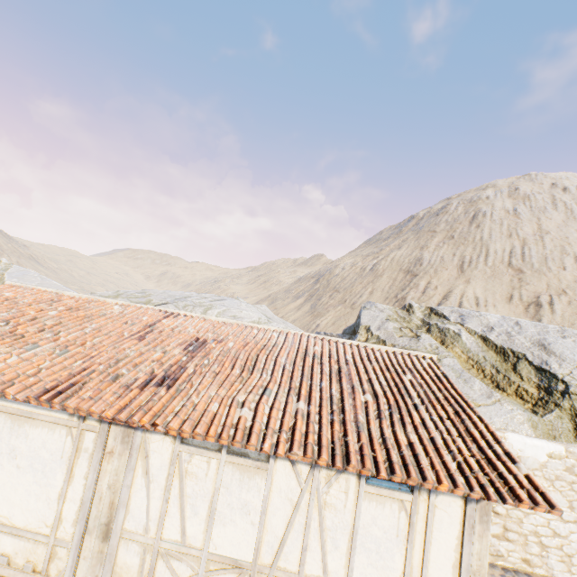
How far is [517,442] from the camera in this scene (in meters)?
7.19

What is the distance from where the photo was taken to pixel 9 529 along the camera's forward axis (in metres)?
4.69

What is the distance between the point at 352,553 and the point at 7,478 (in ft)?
18.8

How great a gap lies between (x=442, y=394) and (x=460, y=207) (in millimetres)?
67499

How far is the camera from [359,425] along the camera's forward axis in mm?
4371

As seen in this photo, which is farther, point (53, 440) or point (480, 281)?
point (480, 281)

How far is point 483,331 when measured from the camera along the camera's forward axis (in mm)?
13312

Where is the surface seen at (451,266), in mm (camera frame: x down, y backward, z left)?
(-3323, -43406, -24484)

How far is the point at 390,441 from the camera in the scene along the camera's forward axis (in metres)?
4.17

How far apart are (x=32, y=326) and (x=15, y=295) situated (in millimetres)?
2606

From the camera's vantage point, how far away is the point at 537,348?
1167 centimetres

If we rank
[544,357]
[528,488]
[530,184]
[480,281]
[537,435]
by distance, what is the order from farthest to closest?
1. [530,184]
2. [480,281]
3. [544,357]
4. [537,435]
5. [528,488]

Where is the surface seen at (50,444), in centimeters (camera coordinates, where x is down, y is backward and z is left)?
(264, -486, 402)

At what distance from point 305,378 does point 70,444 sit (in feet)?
13.5

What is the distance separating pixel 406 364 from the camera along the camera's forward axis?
682 centimetres

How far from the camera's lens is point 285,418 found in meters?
4.32

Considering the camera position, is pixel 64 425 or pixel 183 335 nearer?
pixel 64 425

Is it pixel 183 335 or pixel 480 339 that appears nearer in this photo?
pixel 183 335

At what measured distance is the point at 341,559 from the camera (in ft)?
14.1

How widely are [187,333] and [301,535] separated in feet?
14.8

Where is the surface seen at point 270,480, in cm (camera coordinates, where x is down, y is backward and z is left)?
(299, -449, 27)

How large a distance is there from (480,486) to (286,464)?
2.64 meters

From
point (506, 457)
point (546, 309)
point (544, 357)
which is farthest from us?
point (546, 309)
